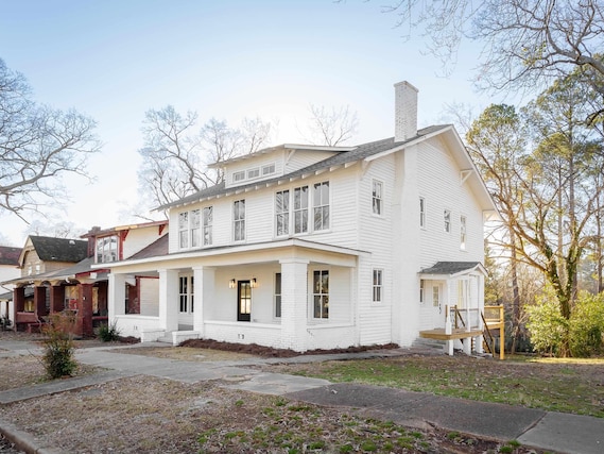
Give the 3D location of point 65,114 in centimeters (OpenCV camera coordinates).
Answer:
(-1346, -640, 2777)

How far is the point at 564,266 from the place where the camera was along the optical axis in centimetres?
2670

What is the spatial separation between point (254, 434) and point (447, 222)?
16.5 metres

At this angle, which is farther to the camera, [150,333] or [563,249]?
[563,249]

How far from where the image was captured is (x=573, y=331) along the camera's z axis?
23017 mm

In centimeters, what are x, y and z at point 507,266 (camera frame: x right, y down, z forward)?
(1327, 253, 3226)

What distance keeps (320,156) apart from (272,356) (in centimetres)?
846

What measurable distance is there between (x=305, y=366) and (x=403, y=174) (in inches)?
337

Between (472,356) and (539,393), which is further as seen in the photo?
(472,356)

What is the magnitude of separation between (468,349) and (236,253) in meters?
9.61

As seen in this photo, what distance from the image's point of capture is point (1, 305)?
4046 centimetres

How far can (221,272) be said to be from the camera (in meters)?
20.4

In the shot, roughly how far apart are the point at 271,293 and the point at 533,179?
1669cm

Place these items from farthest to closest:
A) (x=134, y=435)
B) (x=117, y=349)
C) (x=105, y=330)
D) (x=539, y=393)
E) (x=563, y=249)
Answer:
(x=563, y=249) > (x=105, y=330) > (x=117, y=349) > (x=539, y=393) > (x=134, y=435)

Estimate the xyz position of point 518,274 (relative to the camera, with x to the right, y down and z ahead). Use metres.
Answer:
(14.70, 3.24, 34.00)

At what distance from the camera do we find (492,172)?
27.6 m

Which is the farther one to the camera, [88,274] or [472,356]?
[88,274]

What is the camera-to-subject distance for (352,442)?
5.54m

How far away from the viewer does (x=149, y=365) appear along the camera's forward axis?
473 inches

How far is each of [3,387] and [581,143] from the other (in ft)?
86.4

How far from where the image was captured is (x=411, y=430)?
19.5 feet

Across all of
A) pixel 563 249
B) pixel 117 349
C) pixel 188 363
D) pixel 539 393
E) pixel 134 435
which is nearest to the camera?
pixel 134 435

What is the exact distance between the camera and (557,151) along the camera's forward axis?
25.5 metres
